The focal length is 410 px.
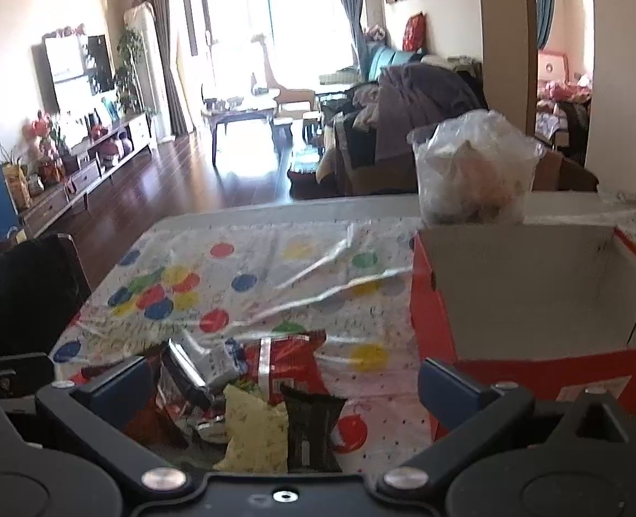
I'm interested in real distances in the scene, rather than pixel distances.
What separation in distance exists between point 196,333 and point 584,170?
0.951 m

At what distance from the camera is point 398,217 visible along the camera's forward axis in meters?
0.720

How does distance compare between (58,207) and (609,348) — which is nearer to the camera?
(609,348)

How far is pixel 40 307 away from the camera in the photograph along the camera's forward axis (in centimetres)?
67.4

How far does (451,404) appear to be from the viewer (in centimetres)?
10.0

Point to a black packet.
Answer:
(313, 422)

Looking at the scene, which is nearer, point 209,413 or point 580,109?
point 209,413

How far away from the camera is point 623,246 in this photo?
40.6 cm

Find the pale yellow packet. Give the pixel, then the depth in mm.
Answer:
[255, 431], 298 mm

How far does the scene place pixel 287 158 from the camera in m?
3.637

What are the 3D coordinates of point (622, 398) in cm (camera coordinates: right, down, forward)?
(28.5, 12.6, 28.8)

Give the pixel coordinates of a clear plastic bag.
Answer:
(473, 176)

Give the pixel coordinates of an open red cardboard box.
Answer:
[545,359]

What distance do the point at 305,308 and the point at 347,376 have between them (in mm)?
129

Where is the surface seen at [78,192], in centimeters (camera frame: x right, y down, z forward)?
(-184.0, -52.4, 277.5)

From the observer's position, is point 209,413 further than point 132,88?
No

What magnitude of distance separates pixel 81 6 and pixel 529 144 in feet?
14.479

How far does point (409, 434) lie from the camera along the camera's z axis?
343 mm

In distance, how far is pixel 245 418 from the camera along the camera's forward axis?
11.95 inches

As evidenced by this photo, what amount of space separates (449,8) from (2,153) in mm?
3194

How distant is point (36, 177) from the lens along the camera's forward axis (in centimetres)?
238.4
